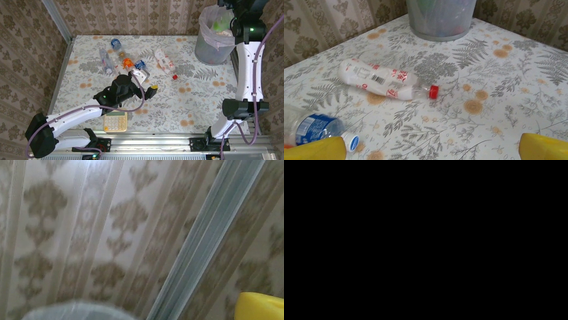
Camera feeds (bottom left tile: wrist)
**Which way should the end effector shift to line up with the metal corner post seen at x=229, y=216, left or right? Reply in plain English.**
The metal corner post seen at x=229, y=216 lies to the gripper's right.

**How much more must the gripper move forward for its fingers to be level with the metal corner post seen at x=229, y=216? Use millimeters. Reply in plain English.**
The remaining forward travel before the fingers are even with the metal corner post seen at x=229, y=216 is 303 mm.

